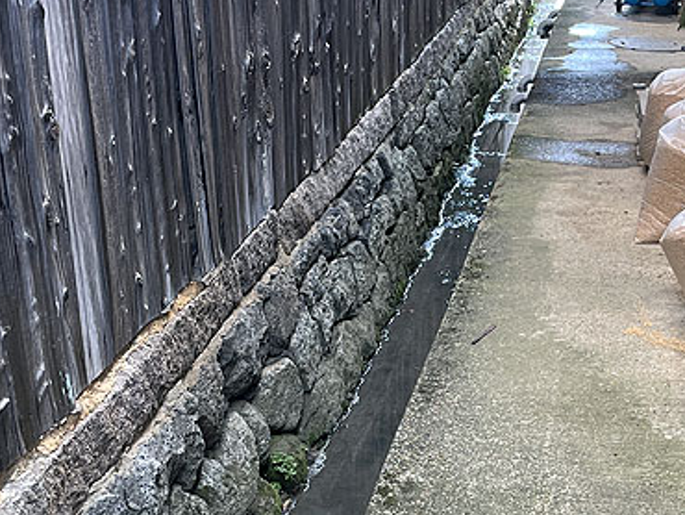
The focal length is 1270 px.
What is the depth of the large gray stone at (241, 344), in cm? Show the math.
Opposite edges: (246, 303), (237, 398)
True size ≈ 32.5 cm
Size in the image = √((246 − 237)² + (398 − 303)²) = 95 px
Distance = focal length × true size / size in the image = 1270 × 32.5 / 95 = 434.5 cm
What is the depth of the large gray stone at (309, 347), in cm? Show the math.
Opposite edges: (306, 309), (307, 385)
True size ≈ 30.6 cm
Size in the image = √((307 − 306)² + (385 − 309)²) = 76 px
Distance = focal length × true size / size in the image = 1270 × 30.6 / 76 = 511.3 cm
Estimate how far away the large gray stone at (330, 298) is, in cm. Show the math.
Opposite edges: (307, 308), (361, 270)
True size ≈ 28.8 cm
Size in the image = √((361 − 307)² + (308 − 270)²) = 66 px
Distance = focal length × true size / size in the image = 1270 × 28.8 / 66 = 554.2 cm
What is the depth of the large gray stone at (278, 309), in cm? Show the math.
Opposite edges: (273, 268), (288, 347)
True size ≈ 29.9 cm
Size in the image = √((288 − 273)² + (347 − 268)²) = 80 px
Distance = focal length × true size / size in the image = 1270 × 29.9 / 80 = 474.7 cm
